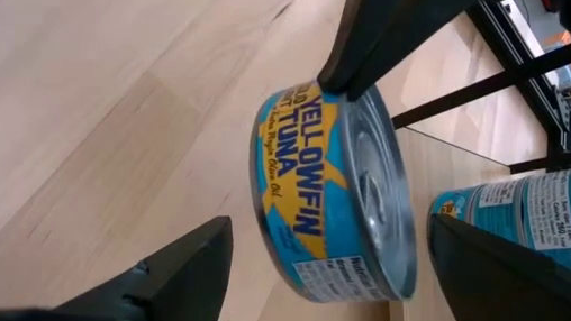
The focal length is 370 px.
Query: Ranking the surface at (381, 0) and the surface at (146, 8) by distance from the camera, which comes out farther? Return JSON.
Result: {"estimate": "surface at (146, 8)"}
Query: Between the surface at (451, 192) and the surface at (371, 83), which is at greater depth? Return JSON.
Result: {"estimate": "surface at (451, 192)"}
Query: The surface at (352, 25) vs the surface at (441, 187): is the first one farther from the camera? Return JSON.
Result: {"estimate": false}
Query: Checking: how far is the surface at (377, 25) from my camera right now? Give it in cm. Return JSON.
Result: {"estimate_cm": 10.5}
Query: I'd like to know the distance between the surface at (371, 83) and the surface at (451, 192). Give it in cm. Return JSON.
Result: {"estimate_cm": 20.9}
